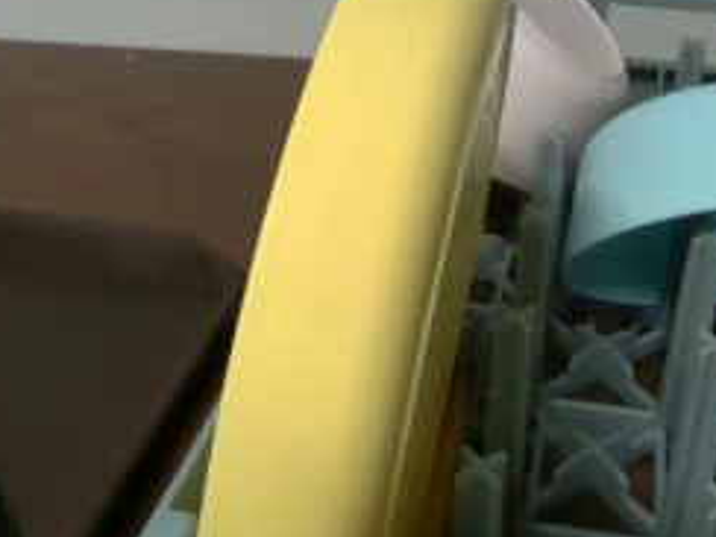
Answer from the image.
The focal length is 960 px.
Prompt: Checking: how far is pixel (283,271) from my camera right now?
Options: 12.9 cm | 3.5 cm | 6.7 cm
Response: 12.9 cm

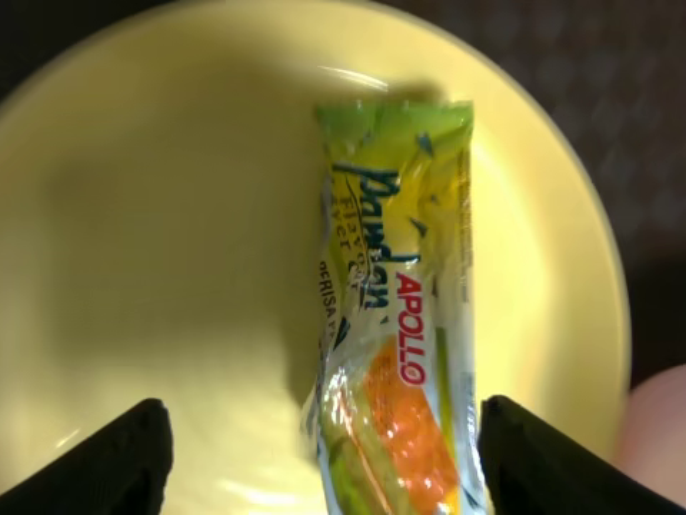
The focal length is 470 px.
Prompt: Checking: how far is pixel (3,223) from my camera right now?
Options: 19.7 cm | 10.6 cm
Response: 10.6 cm

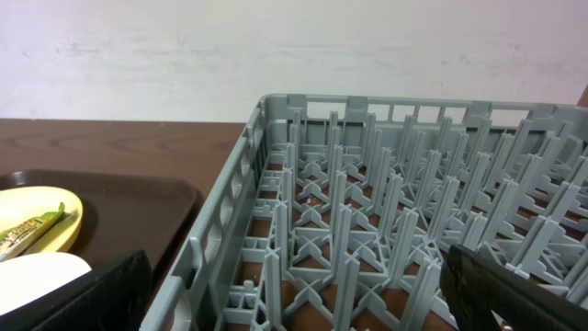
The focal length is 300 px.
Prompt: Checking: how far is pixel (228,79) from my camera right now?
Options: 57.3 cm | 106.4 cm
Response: 57.3 cm

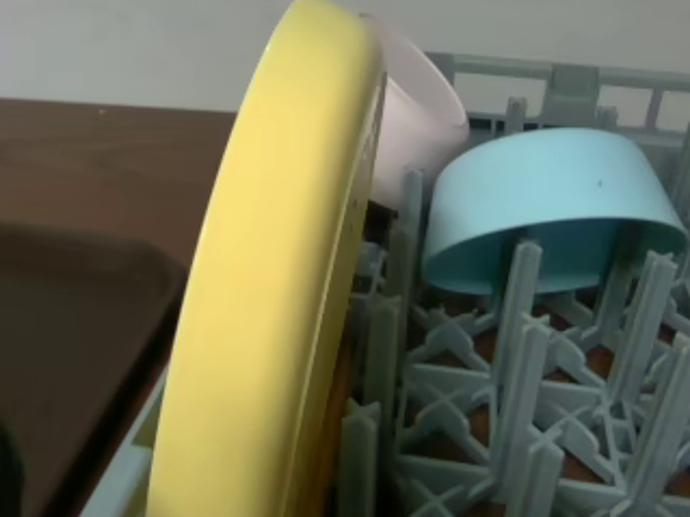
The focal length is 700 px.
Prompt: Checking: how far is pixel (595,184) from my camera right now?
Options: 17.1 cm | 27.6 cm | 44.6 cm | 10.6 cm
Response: 27.6 cm

